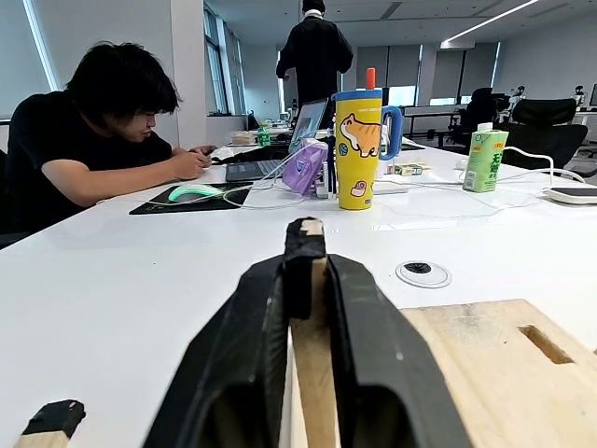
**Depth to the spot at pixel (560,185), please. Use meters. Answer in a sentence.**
The distance between the lens and the spot at pixel (560,185) is 0.618 meters.

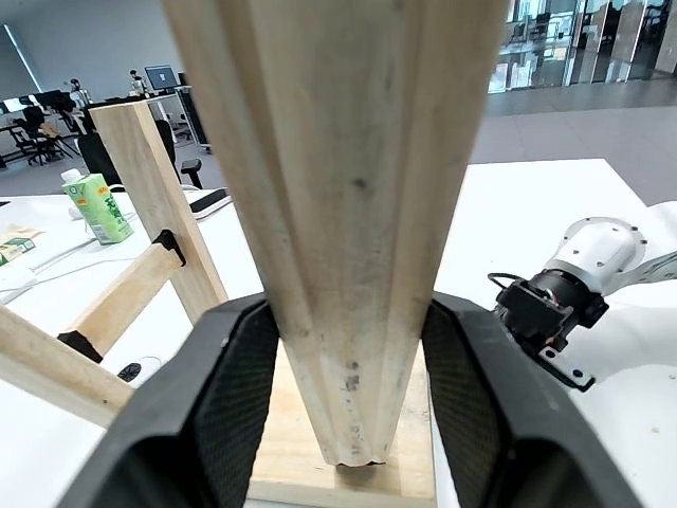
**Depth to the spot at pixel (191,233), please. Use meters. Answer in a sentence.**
The distance between the lens and the spot at pixel (191,233) is 0.239 meters.

